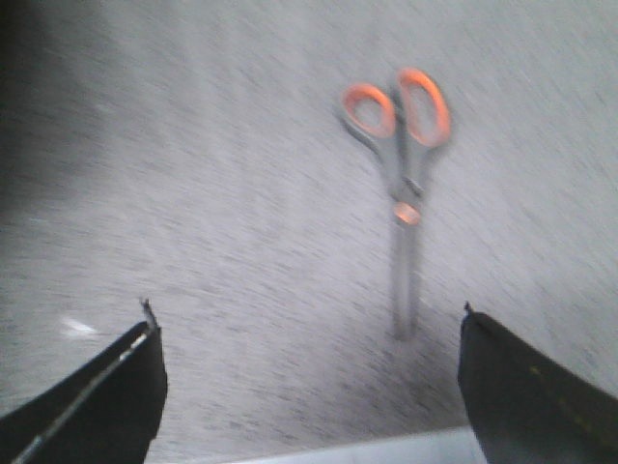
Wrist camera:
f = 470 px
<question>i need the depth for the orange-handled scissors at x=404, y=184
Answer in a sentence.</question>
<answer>From the lens, the orange-handled scissors at x=404, y=184 is about 31 centimeters away.</answer>
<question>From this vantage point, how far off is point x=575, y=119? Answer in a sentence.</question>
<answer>From the viewpoint of this photo, point x=575, y=119 is 34 centimeters away.</answer>
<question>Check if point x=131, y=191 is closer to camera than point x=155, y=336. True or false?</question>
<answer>False.</answer>
